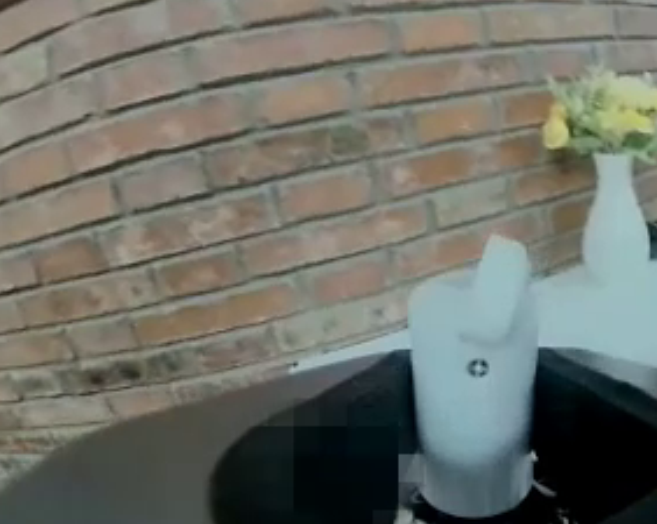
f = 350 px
the surface at (250, 355) vs the surface at (499, 10) closest = surface at (499, 10)
front-most of the surface at (611, 147), the surface at (182, 338) = surface at (611, 147)
lens-to-surface at (604, 110) distance (cm) = 31.2
the surface at (527, 201) distance from viewpoint (cm) = 43.5
measured depth of the surface at (366, 208) (cm) = 43.6
the surface at (527, 201) → the surface at (499, 10) length (cm) = 27.2
spatial distance the surface at (182, 338) to the surface at (611, 147) (cm) = 62.0
